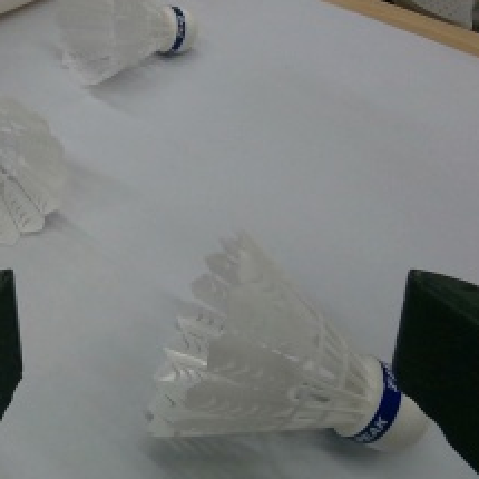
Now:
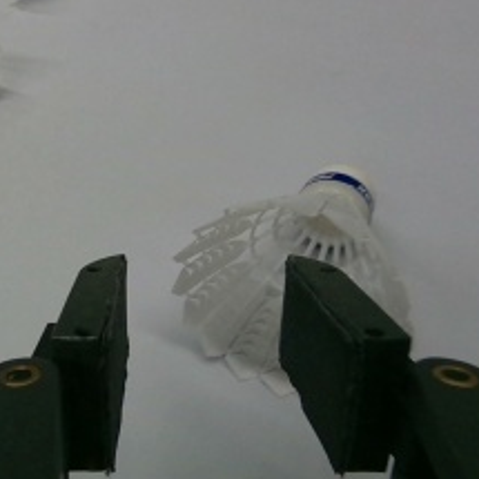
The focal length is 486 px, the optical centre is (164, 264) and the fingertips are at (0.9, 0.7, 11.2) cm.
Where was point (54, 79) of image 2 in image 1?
[120, 211]
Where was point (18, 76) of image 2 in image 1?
[76, 192]
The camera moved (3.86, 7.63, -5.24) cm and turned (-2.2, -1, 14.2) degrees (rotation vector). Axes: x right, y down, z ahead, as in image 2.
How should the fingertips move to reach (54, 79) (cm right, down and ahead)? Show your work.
Match in image 1: (120, 211)
Lens distortion: small
Corrected for the turn = (120, 211) rotated by (2.2, 1, -14.2) degrees = (114, 204)
Shift in y = 204 - 79 = 125 px
Pixels from centre = 204 - 264 = -60 px
Depth = (focal length * move down - pixels from centre * move ahead) / shift = (486 * 7.63 - (-60) * (-5.24)) / 125 = (3708.18 - 314.4) / 125 = 3393.78 / 125 = 27.2 cm
Right of the camera = (x - centre x) * depth / focal length = (54 - 164) * 27.2 / 486 = -6.2 cm
Down from the camera = (y - centre y) * depth / focal length = (79 - 264) * 27.2 / 486 = -10.4 cm
Offset = (right, down, depth) - fingertips = (-6.2, -10.4, 27.2) - (0.9, 0.7, 11.2) = (-7.1, -11.1, 16.0) cm
Is that point where the fingertips would close? no
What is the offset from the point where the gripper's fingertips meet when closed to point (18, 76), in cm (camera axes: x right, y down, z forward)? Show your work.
Match in image 1: (76, 192)
Lens distortion: small
Corrected for the turn = (76, 192) rotated by (2.2, 1, -14.2) degrees = (67, 196)
Shift in y = 196 - 76 = 120 px
Pixels from centre = 196 - 264 = -68 px
Depth = (focal length * move down - pixels from centre * move ahead) / shift = (486 * 7.63 - (-68) * (-5.24)) / 120 = (3708.18 - 356.32) / 120 = 3351.86 / 120 = 27.9 cm
Right of the camera = (x - centre x) * depth / focal length = (18 - 164) * 27.9 / 486 = -8.4 cm
Down from the camera = (y - centre y) * depth / focal length = (76 - 264) * 27.9 / 486 = -10.8 cm
Offset = (right, down, depth) - fingertips = (-8.4, -10.8, 27.9) - (0.9, 0.7, 11.2) = (-9.3, -11.5, 16.7) cm
Is that point where the fingertips would close? no
